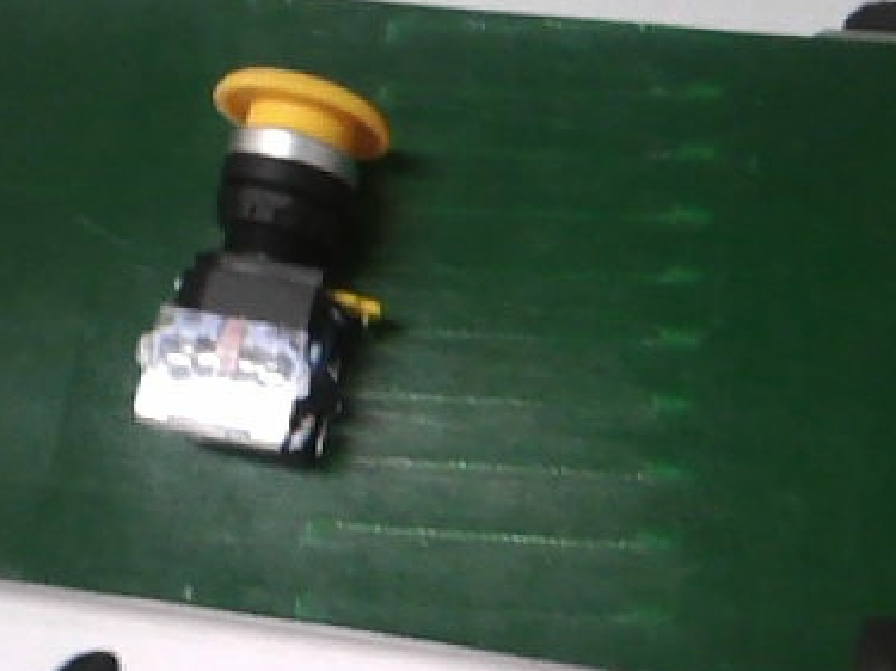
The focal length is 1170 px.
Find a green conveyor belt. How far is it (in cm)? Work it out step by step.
Position in the image: (789, 340)
Edges: (462, 640), (512, 19)
Apparent size = sqrt((512 - 462)^2 + (640 - 19)^2) = 623 px
Real size: about 14.6 cm
Depth = focal length * real size / apparent size = 1170 * 14.6 / 623 = 27.4 cm
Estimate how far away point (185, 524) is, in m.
0.26
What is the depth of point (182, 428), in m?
0.25
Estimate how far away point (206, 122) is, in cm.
28.3
